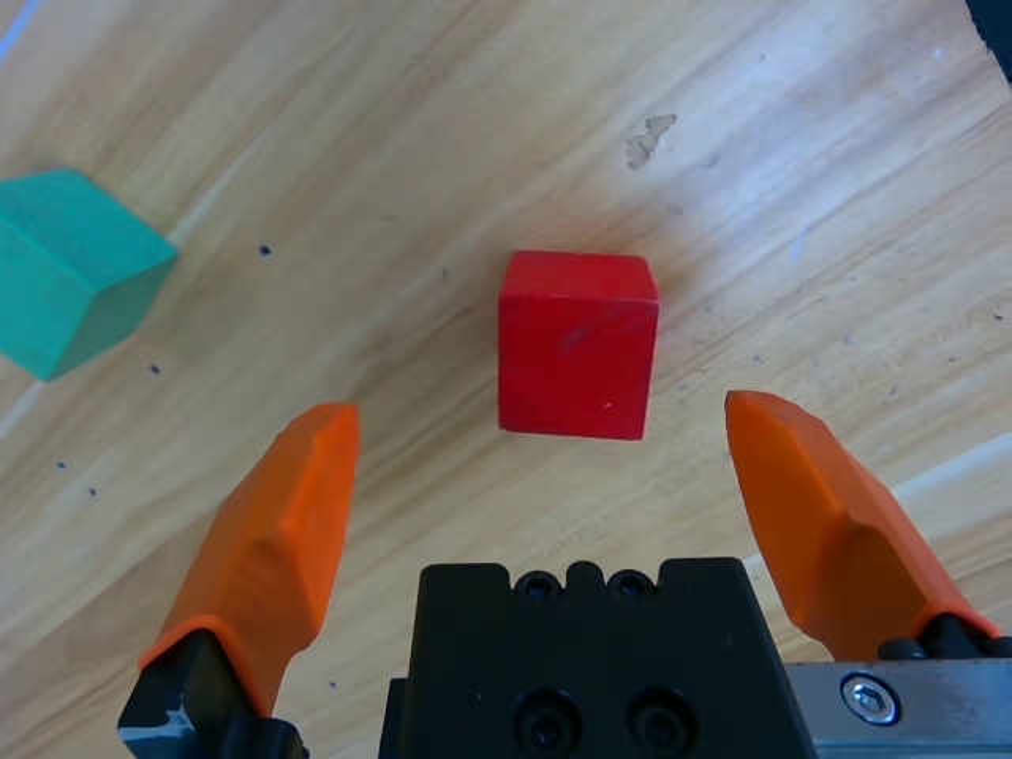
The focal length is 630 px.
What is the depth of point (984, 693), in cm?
6.9
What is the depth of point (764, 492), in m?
0.124
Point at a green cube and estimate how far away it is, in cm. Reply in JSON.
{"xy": [71, 269], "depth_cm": 16.6}
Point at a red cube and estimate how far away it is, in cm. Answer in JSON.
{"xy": [579, 342], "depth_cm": 15.7}
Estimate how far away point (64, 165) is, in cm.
19.3
